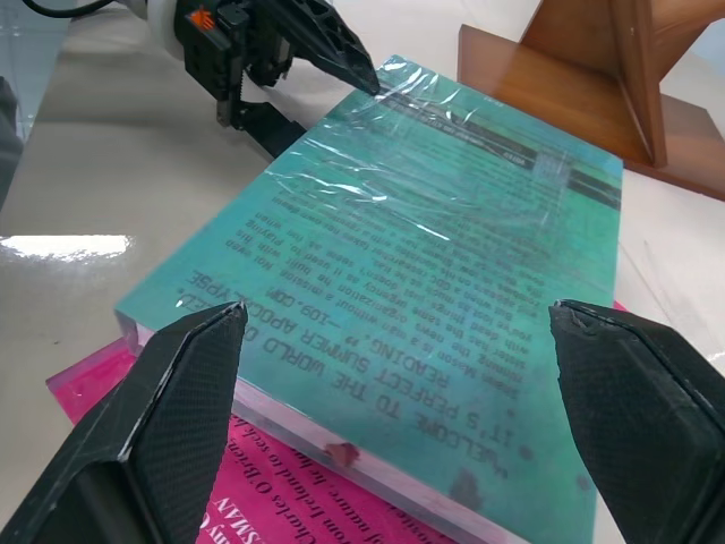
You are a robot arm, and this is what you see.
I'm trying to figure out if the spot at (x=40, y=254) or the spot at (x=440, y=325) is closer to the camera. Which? spot at (x=440, y=325)
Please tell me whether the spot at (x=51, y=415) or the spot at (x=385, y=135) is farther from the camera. spot at (x=385, y=135)
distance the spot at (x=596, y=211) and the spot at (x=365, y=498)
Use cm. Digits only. 18
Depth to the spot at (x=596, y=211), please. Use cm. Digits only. 22
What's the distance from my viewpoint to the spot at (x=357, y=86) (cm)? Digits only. 22
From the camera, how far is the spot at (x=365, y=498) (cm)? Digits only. 14
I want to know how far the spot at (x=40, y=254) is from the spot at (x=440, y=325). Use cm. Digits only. 16
